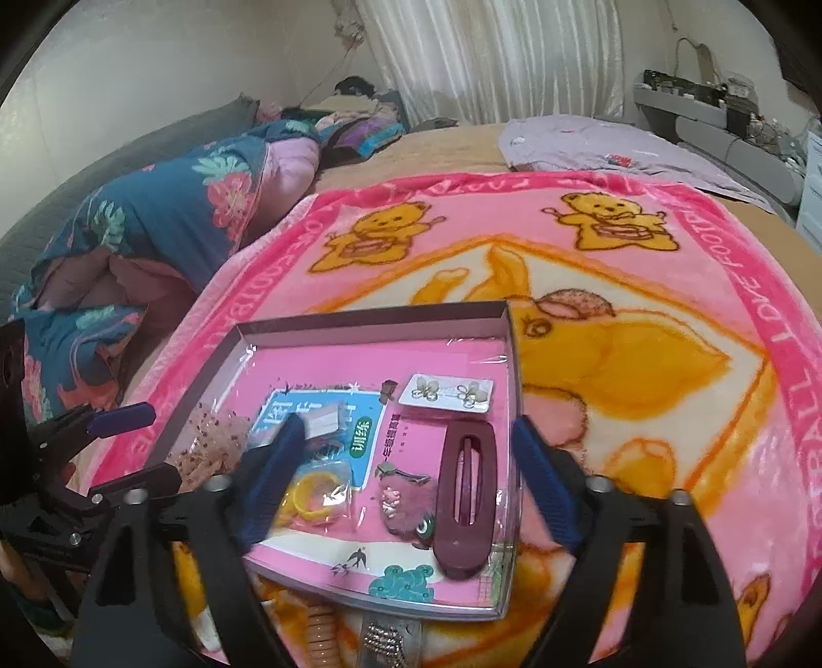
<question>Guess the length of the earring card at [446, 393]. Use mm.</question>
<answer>65 mm, roughly.</answer>
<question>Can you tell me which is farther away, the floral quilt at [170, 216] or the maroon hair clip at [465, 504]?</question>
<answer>The floral quilt is more distant.</answer>
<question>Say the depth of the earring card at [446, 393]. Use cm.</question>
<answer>Looks like 22.5 cm.</answer>
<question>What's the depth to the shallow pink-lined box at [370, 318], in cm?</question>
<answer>29.1 cm.</answer>
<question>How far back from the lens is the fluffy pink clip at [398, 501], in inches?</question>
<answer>It's roughly 6.1 in from the lens.</answer>
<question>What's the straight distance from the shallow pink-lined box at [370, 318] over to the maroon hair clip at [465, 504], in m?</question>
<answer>0.188 m or so.</answer>
